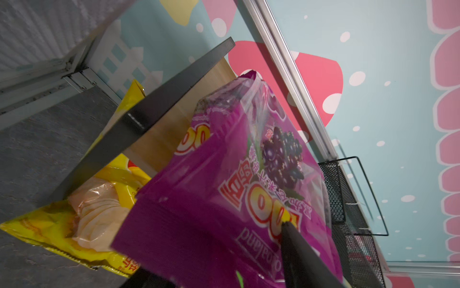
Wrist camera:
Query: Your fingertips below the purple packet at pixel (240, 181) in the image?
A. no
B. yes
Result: B
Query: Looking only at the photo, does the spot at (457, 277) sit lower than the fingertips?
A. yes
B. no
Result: A
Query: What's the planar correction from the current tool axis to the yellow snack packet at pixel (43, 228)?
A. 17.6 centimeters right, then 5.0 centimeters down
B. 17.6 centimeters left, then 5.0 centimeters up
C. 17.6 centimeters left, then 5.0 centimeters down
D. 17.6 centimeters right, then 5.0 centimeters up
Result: C
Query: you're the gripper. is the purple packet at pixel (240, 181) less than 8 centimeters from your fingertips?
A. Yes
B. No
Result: A
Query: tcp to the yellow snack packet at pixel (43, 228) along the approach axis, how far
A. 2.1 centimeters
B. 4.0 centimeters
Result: B
